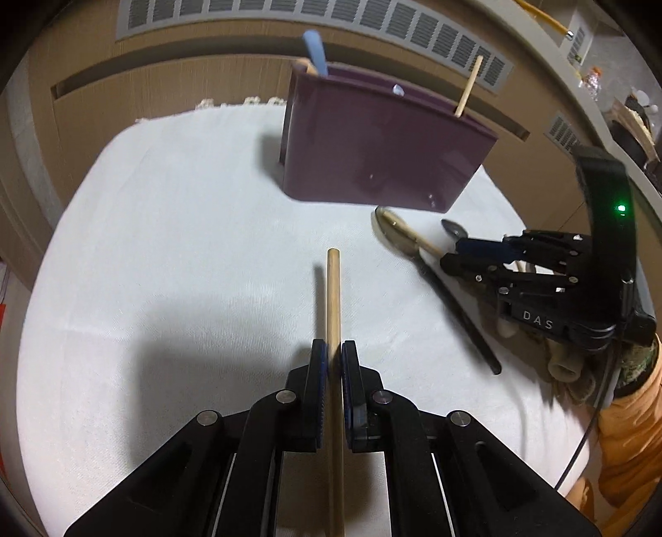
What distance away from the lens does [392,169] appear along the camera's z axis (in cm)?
18.9

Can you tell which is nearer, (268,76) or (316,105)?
(316,105)

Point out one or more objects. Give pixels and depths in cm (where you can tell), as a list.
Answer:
- blue handle (316, 52)
- large grey spoon (393, 234): 19.7 cm
- purple utensil holder (372, 153): 17.2 cm
- small dark spoon (452, 229): 23.4 cm
- wooden chopstick (334, 298): 14.1 cm
- white cloth (166, 248): 14.6 cm

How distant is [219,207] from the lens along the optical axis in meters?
0.177

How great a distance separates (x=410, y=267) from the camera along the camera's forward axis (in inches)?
7.54

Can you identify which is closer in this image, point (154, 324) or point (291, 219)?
point (154, 324)

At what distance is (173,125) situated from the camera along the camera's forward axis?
230 millimetres

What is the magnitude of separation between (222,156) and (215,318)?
6.63 inches

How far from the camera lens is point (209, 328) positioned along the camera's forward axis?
0.421ft

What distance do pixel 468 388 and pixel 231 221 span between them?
0.679ft

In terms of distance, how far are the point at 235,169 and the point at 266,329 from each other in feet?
0.505

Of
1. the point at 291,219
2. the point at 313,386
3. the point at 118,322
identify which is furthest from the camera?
the point at 291,219

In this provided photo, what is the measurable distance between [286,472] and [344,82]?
21.7 cm

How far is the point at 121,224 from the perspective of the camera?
0.145 m

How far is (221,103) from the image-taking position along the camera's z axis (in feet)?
0.855

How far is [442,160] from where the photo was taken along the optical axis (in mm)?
186

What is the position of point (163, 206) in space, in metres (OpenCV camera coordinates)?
(-0.134, -0.058, 0.164)

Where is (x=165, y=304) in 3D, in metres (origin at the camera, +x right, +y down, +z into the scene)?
(-0.099, 0.015, 0.127)
